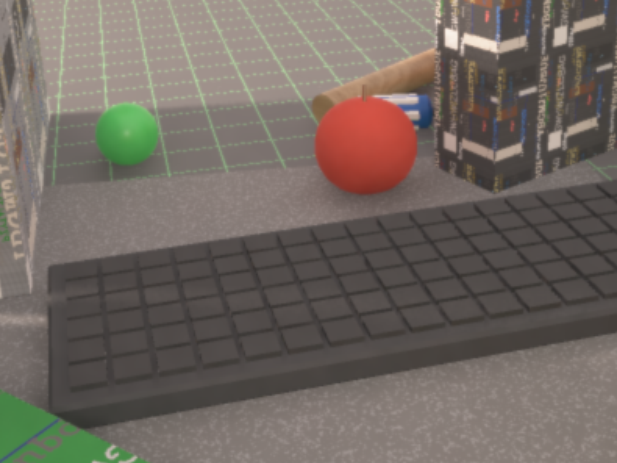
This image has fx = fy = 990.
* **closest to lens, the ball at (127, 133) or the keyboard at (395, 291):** keyboard
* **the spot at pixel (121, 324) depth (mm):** 464
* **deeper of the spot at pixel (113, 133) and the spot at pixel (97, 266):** spot at pixel (113, 133)
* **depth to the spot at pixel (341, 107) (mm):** 599
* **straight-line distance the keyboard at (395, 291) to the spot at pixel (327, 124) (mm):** 152
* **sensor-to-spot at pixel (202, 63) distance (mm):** 880
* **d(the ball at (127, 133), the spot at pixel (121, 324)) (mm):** 218
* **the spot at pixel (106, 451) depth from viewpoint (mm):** 362
